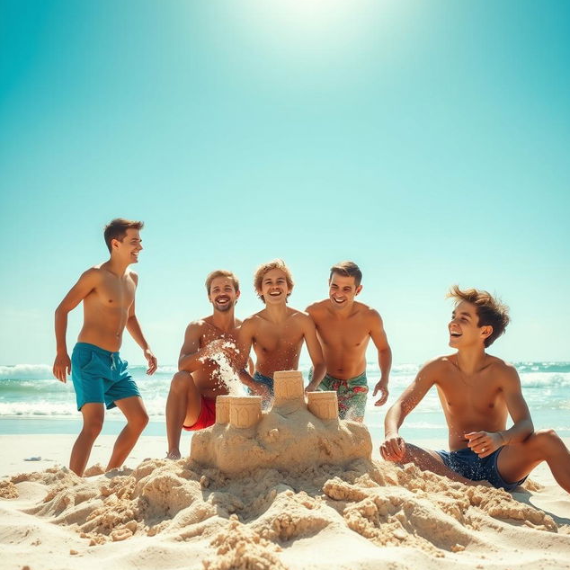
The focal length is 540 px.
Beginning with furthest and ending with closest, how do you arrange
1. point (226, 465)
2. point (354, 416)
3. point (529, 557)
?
point (354, 416), point (226, 465), point (529, 557)

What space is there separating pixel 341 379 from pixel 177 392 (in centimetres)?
149

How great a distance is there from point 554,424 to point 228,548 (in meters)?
9.21

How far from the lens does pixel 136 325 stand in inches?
189

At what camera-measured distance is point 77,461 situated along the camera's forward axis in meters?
3.89

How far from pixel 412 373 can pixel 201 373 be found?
23.5m

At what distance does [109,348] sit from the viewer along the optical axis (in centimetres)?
431

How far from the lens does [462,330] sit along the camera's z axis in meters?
3.83

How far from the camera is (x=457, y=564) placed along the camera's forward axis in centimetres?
211

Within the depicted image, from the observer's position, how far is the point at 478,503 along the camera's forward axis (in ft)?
9.79

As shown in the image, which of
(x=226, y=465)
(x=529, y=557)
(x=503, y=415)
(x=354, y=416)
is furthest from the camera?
(x=354, y=416)

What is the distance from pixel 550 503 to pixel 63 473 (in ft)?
10.4

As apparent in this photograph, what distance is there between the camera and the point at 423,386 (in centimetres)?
384

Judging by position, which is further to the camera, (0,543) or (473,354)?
(473,354)

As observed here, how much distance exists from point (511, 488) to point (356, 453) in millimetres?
1295

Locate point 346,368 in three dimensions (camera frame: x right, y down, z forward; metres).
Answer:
(0.55, 0.75, 4.82)

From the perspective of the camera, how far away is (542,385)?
1972cm

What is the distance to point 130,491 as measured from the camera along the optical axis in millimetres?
2958

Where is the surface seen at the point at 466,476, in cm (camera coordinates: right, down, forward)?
(120, 128, 357)

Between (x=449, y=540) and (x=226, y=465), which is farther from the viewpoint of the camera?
(x=226, y=465)

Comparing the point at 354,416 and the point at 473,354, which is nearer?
the point at 473,354

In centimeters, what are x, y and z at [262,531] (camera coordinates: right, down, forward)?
(-10, 103, 224)

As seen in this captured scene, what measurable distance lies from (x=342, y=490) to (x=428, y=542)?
0.44m
